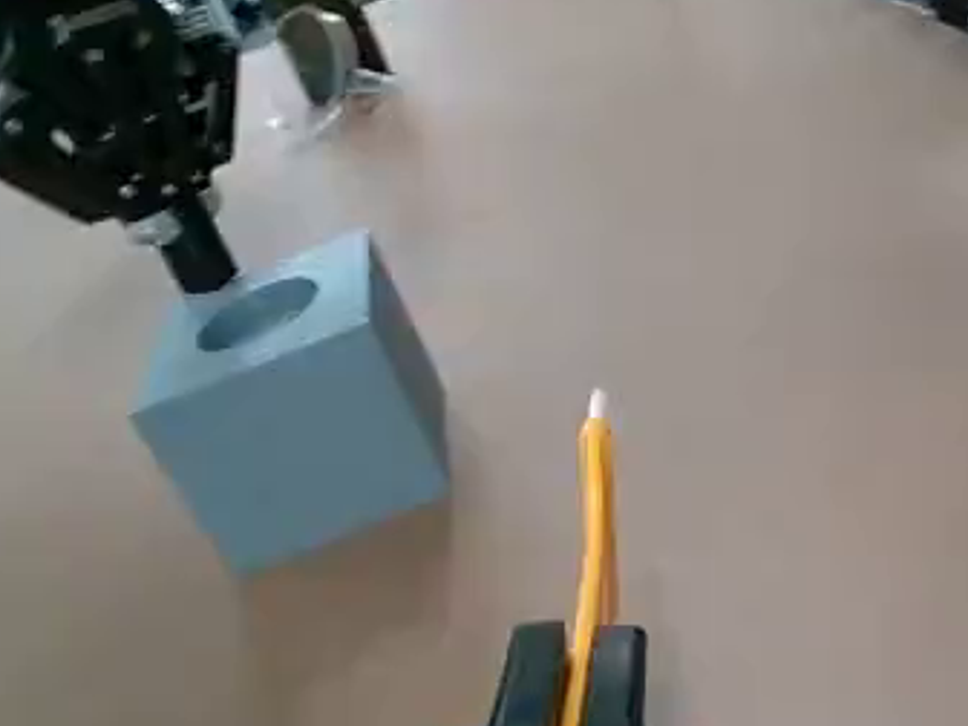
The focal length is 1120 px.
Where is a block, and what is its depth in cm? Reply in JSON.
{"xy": [289, 410], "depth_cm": 39.5}
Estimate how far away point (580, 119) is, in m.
0.780
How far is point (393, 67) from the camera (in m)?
1.115
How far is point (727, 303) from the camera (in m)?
0.490
